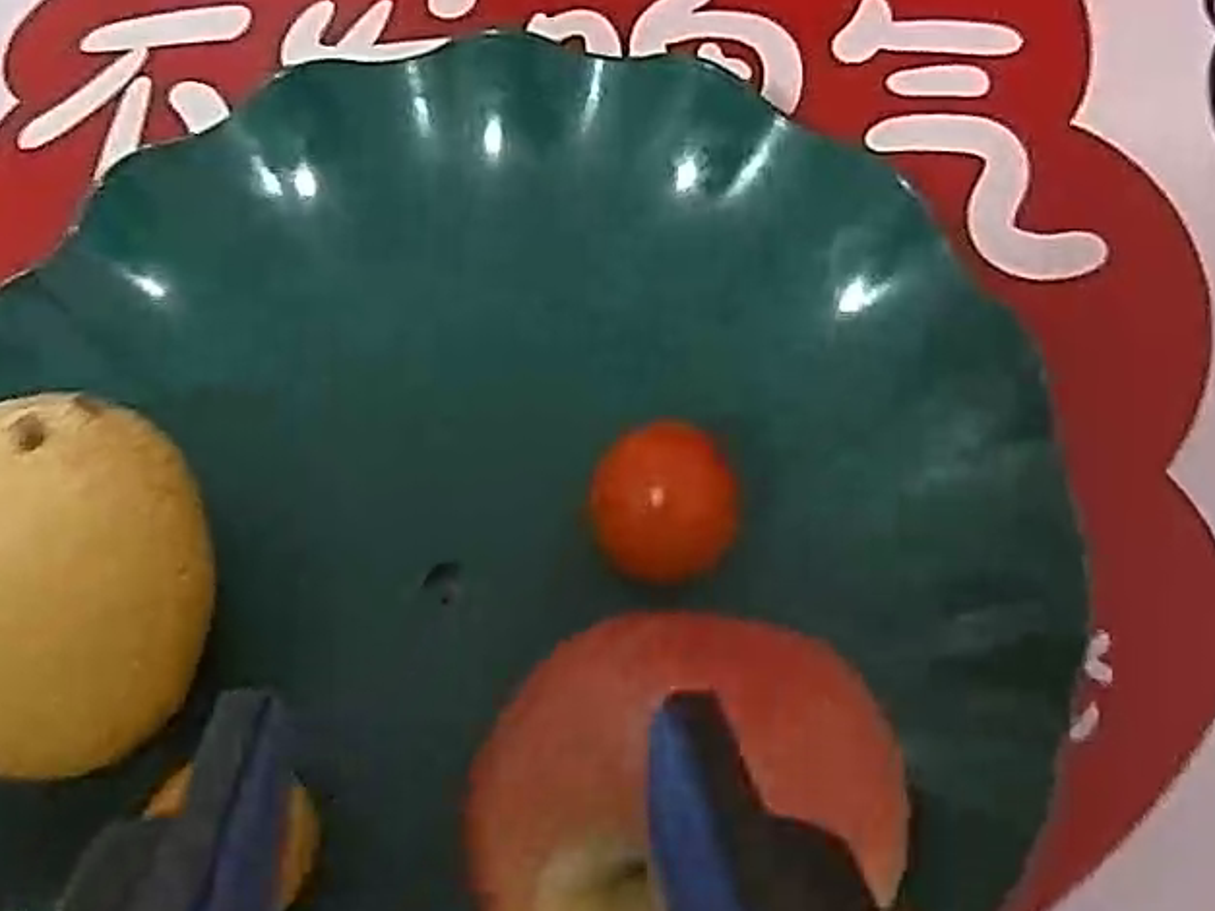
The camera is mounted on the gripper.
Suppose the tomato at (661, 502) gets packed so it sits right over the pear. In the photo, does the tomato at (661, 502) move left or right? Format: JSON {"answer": "left"}
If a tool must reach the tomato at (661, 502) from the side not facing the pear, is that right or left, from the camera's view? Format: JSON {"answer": "right"}
